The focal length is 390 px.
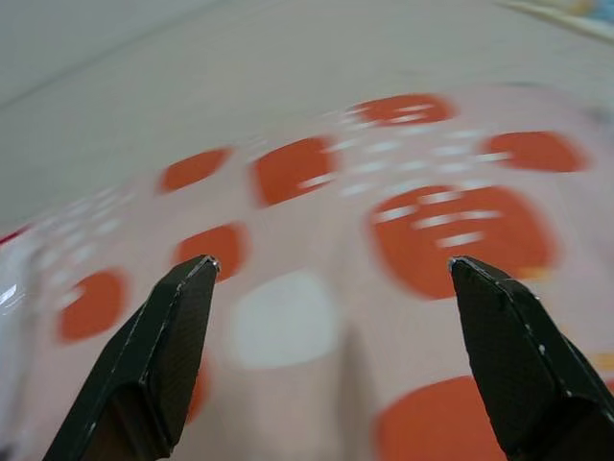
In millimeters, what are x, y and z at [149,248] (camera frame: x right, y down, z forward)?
(-103, 15, 251)

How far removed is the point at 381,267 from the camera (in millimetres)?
210

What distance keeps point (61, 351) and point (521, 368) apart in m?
0.243

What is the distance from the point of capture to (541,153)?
0.820 feet

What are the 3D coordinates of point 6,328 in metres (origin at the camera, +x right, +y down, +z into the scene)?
(-0.180, 0.062, 0.230)

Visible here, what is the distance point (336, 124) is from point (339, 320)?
0.148 m

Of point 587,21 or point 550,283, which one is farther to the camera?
point 587,21

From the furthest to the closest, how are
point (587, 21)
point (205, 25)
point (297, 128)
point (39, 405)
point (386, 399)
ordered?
1. point (205, 25)
2. point (587, 21)
3. point (297, 128)
4. point (39, 405)
5. point (386, 399)

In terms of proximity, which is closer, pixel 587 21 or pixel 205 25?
pixel 587 21

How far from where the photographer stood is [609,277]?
198 millimetres

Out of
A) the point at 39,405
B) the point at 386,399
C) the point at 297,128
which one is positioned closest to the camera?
the point at 386,399

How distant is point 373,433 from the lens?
0.178 metres

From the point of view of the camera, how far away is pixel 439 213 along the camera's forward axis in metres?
0.221

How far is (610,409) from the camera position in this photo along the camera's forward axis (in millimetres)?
60

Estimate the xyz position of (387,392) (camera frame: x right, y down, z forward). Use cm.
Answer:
(3.8, 7.9, 18.3)

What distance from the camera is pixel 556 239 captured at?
0.209 m

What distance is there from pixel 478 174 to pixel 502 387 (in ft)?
0.593

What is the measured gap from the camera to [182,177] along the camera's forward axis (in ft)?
0.965

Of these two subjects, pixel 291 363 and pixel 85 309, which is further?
pixel 85 309

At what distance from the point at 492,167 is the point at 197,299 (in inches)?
8.33

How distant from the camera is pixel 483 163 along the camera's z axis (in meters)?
0.242

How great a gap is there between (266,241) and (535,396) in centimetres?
17.7

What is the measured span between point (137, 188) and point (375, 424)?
236 mm
